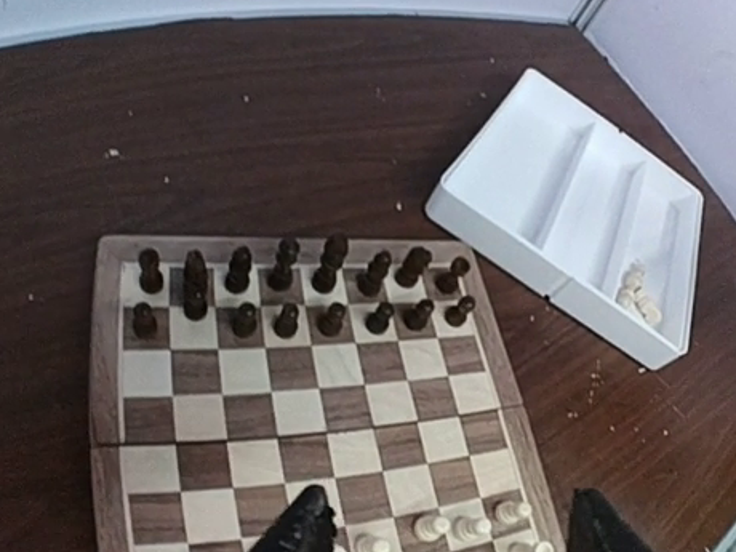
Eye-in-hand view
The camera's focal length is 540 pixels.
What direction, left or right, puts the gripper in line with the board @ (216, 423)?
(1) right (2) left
(2) left
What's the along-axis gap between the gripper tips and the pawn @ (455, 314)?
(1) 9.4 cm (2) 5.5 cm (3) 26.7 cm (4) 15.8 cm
(3) 26.7 cm
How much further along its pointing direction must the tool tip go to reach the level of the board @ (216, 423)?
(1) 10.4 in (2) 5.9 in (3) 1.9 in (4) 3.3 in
(2) 5.9 in
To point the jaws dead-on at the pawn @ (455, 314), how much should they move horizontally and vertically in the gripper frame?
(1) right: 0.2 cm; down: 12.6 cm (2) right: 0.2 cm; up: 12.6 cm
(1) right: 0.2 cm; down: 12.6 cm
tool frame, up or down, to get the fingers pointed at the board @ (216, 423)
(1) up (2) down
(2) down
